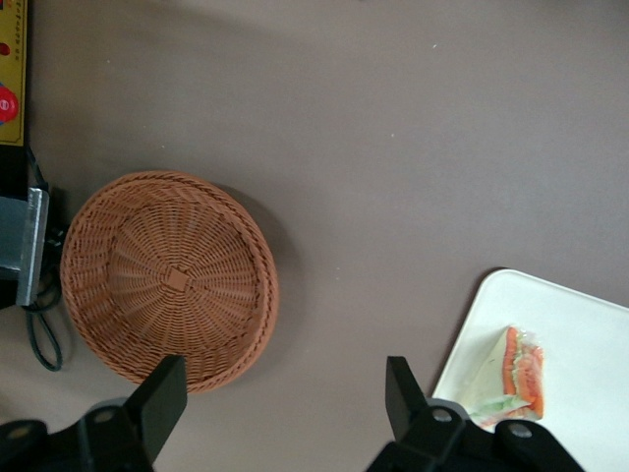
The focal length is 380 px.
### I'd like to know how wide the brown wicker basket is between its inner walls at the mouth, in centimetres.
27.2

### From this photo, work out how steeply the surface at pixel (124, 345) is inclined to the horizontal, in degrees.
59

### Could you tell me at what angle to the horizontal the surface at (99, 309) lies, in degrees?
59

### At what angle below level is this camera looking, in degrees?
79

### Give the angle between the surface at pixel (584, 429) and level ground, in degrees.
0

